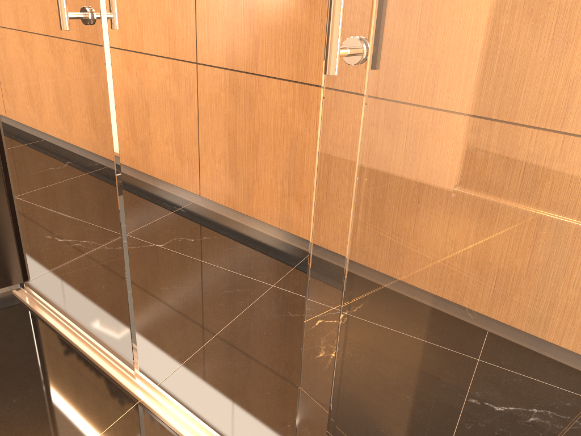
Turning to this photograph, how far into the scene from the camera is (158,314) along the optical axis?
7.35 feet

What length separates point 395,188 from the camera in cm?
87

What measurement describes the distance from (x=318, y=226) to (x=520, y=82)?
19.2 inches

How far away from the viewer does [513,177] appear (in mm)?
738

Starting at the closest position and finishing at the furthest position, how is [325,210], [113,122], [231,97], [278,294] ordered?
[325,210] < [113,122] < [278,294] < [231,97]

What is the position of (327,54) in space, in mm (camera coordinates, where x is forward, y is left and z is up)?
(828, -60, 269)

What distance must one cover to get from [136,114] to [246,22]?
4.06ft

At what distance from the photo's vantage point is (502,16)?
69 cm

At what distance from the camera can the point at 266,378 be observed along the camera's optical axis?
1.91 metres

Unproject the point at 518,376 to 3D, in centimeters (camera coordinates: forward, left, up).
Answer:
(82, -37, -26)

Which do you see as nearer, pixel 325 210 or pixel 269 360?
pixel 325 210

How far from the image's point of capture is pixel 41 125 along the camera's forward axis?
1745 mm

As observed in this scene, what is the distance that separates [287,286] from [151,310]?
0.66 m

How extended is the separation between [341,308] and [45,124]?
4.18ft

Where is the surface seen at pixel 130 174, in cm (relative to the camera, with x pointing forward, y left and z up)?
(384, 122, 34)

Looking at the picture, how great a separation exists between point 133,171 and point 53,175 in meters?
2.04

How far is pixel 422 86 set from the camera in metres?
0.79

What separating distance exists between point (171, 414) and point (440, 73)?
145 cm

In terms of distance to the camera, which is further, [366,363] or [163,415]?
[163,415]

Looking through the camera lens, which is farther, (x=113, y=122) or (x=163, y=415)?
(x=163, y=415)

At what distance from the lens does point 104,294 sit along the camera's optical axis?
1.80m

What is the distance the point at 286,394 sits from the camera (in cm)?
184

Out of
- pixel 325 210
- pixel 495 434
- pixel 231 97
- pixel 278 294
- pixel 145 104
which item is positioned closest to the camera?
pixel 495 434
